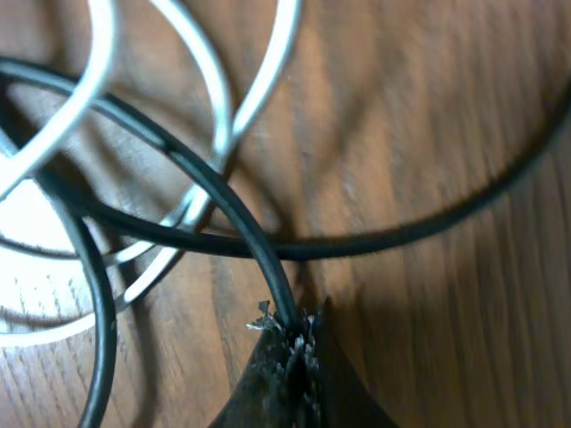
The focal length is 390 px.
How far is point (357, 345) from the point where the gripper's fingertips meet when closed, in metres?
0.019

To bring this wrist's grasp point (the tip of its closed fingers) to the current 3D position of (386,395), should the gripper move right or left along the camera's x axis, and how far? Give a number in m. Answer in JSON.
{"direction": "right", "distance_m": 0.027}

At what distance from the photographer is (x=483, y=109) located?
9.3 centimetres

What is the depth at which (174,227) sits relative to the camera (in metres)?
0.089

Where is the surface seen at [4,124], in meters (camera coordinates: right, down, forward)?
(-0.062, -0.020, 0.084)

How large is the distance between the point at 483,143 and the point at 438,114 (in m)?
0.014

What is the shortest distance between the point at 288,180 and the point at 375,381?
0.057 meters

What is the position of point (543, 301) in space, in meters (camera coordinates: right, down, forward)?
(0.067, 0.023, 0.100)

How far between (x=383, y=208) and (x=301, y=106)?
3.2 cm

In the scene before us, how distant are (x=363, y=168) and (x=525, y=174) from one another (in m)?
0.041

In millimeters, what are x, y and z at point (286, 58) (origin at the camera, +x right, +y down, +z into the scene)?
(0, -36, 89)

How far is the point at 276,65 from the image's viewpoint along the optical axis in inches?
3.50

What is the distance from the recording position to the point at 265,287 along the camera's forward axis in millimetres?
95

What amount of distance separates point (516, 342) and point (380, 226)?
0.162ft

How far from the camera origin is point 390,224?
0.095 m

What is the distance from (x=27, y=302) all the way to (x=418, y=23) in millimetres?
114

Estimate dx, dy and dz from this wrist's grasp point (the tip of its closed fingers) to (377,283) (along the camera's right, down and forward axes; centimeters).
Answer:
(2.3, -1.7, 0.2)

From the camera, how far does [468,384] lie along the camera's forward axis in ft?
0.334

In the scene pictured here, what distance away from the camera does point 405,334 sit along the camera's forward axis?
9.9 centimetres

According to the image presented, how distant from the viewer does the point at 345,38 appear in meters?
0.089

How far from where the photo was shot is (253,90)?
0.089 m
